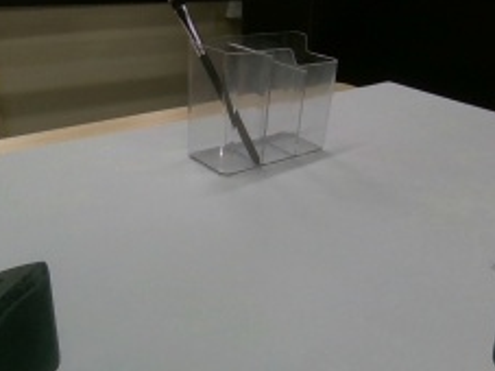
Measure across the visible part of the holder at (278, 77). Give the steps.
Real size ≈ 11.8 cm
Edge pixels: (262, 36), (262, 162)
Apparent size = 162 - 36 = 126 px
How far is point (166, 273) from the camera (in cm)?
28.4
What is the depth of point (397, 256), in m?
0.31
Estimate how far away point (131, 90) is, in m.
1.63
